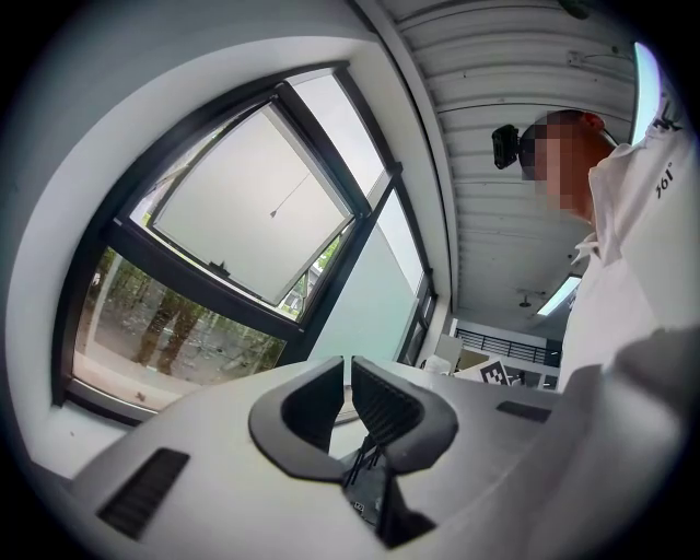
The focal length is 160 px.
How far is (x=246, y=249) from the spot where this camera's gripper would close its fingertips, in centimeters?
89.2

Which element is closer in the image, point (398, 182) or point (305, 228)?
point (305, 228)

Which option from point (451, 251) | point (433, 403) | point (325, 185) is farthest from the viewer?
point (451, 251)

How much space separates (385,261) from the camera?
4.875 ft

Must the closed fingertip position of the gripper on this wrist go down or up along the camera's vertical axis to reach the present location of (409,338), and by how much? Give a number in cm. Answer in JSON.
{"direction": "down", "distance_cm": 79.2}

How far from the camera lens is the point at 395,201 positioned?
4.860 ft

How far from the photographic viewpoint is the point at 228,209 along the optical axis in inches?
25.75

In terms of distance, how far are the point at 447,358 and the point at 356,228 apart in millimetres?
2774

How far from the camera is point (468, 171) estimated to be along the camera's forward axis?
1.232 metres

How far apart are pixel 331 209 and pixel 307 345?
0.791 metres

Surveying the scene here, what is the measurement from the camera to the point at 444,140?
3.433 feet

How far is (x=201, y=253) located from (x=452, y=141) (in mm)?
2022

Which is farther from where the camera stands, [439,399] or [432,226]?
[432,226]

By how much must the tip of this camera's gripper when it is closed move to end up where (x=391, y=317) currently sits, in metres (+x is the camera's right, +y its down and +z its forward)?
(0.463, 0.382, 1.661)

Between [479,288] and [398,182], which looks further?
[479,288]

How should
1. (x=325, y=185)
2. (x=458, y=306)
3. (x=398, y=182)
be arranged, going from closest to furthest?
1. (x=325, y=185)
2. (x=398, y=182)
3. (x=458, y=306)

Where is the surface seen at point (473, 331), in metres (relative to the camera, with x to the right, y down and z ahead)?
(3.501, 1.507, 3.897)

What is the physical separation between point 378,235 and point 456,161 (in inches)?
43.08

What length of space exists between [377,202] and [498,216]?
61.03 inches

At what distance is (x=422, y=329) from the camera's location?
8.938ft

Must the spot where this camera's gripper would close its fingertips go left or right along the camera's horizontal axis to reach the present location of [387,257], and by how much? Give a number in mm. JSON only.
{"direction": "right", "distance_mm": 355}

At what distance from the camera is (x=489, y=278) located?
2331mm

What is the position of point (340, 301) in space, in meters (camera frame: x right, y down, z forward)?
(-0.052, 0.156, 1.114)

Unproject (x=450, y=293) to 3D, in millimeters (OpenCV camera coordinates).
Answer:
(1962, 294, 2899)

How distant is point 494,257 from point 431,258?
0.968 m

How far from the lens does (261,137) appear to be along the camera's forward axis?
58.9cm

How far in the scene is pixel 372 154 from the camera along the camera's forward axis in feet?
3.884
